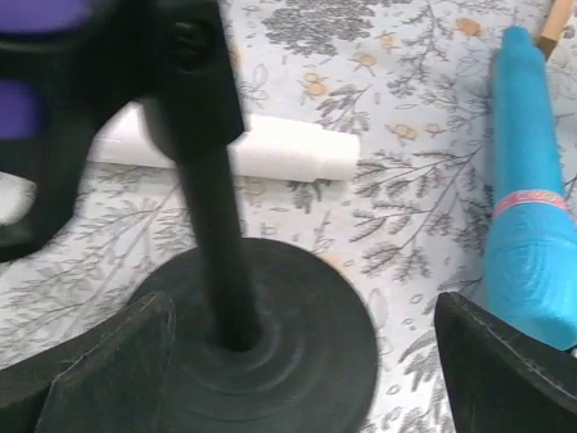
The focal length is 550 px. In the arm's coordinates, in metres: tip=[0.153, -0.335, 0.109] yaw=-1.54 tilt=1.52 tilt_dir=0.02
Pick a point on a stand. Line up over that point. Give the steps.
Stand: at (273, 382)
Spot straight below the gripper: (285, 406)
Gap right in the picture ≈ -0.005 m
Gap up in the picture ≈ 0.008 m
Picture right, in the arm's axes = (cos(yaw), sin(yaw)) = (cos(-1.54), sin(-1.54)) = (0.031, -1.000)
Picture up, in the arm's axes = (-sin(yaw), cos(yaw)) = (1.000, 0.031)
Move = gap right * picture right + gap up * picture up = -0.005 * (0.031, -1.000) + 0.008 * (1.000, 0.031) = (0.008, 0.005) m
Target = tip + move = (0.153, -0.335) + (0.008, 0.005) = (0.161, -0.330) m
Length of the move = sqrt(0.008^2 + 0.005^2) = 0.009 m
Lined up to begin with (within 0.02 m)? 0.009 < 0.02, so yes
